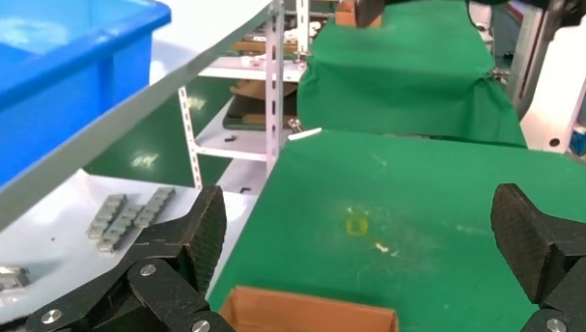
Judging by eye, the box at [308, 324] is 0.462m from the camera.
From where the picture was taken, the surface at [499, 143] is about 1.267m away.
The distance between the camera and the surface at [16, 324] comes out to 0.610m.
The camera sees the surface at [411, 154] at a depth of 0.796m.
